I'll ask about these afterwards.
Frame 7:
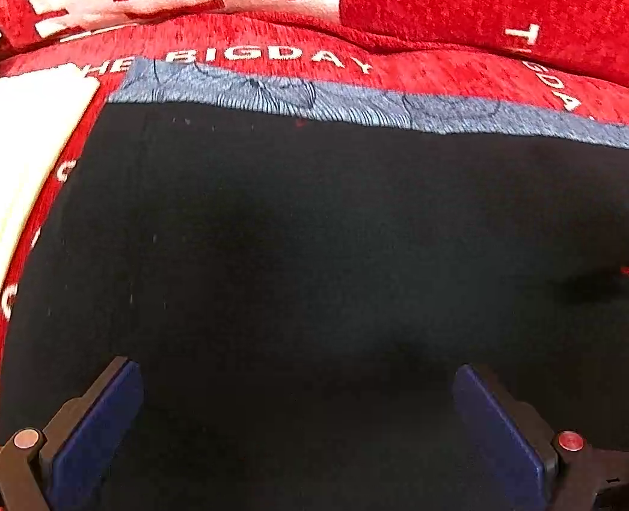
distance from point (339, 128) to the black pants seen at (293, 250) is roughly 3.7 inches
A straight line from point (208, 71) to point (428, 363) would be 9.0 inches long.
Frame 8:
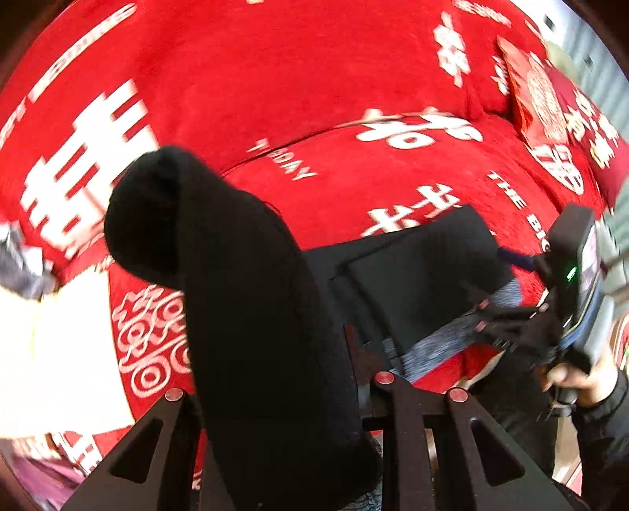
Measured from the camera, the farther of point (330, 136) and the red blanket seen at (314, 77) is point (330, 136).
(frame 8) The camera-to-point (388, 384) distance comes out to 2.8 inches.
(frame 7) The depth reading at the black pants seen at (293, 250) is 6.4 inches.
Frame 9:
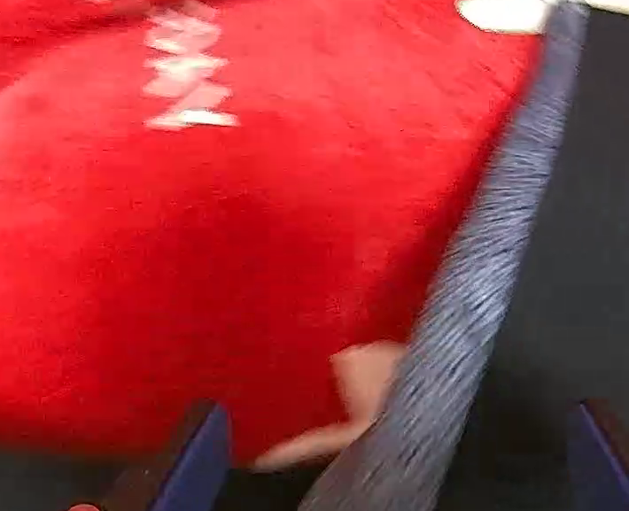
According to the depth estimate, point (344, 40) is 11.1 inches from the camera.
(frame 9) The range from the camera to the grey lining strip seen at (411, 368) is 6.2 inches.
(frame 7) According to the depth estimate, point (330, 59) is 11.7 inches from the camera.
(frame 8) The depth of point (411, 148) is 17.7 inches.
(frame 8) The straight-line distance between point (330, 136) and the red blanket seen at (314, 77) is 5.6 inches.
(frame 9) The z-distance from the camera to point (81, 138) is 10.5 inches.
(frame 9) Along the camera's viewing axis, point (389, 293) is 7.8 inches out.
